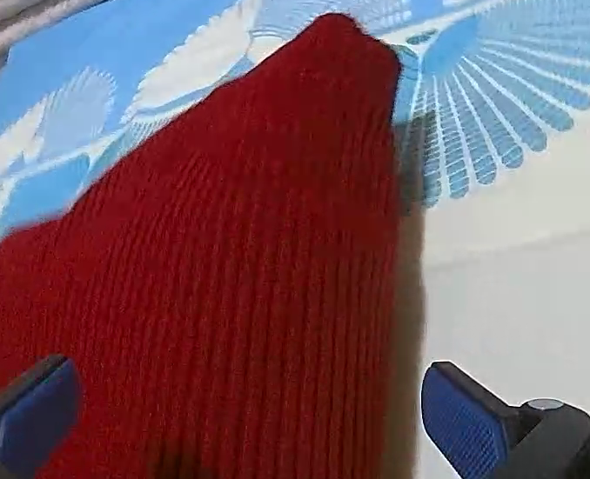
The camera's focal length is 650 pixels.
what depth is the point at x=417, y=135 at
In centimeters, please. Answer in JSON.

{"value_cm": 36.1}

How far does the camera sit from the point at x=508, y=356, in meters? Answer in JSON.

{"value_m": 0.251}

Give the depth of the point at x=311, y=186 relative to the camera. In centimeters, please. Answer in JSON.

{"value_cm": 26.9}

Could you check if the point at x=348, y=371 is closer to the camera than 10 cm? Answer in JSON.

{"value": false}

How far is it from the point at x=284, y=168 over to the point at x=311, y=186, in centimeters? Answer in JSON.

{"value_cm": 1.4}

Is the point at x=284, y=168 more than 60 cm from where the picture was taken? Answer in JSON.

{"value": false}

